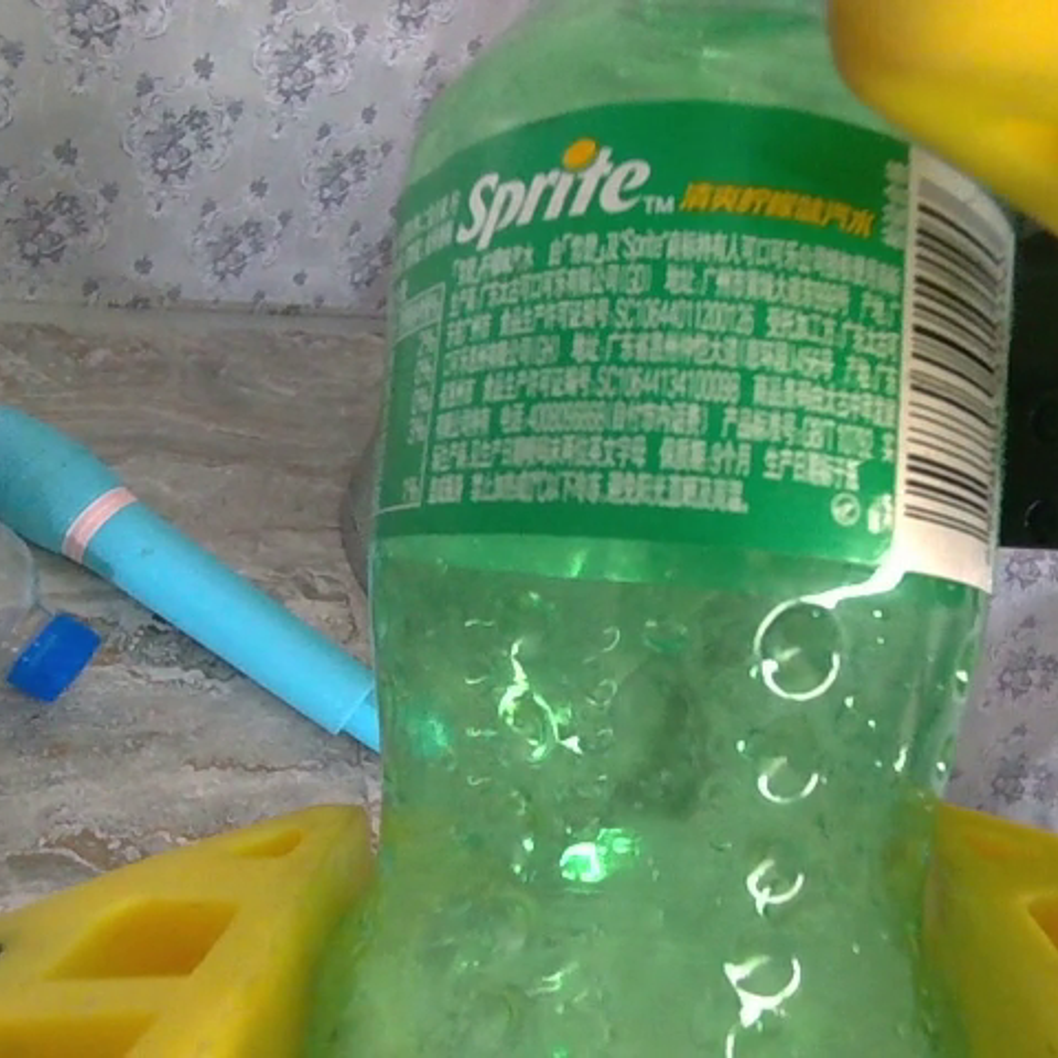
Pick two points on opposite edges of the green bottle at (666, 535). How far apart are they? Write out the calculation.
Real span ≈ 5.1 cm
Endpoints: (373, 511), (993, 563)
Span in the image = √((993 − 373)² + (563 − 511)²) = 622 px
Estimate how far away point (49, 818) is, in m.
0.303
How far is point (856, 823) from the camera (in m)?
0.063
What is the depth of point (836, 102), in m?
0.064
